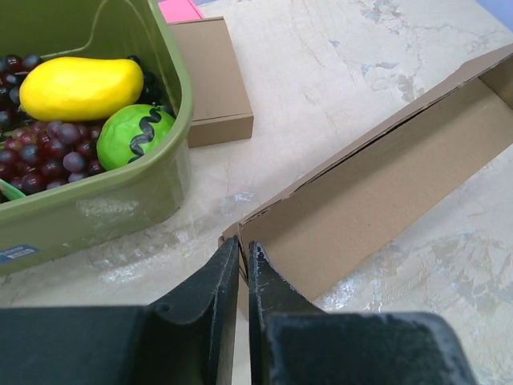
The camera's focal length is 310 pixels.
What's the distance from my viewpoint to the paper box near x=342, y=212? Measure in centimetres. 20.8 centimeters
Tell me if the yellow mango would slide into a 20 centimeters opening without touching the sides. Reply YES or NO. YES
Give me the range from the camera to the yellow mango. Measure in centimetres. 30.4 centimeters
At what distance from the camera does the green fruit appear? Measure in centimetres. 26.8 centimeters
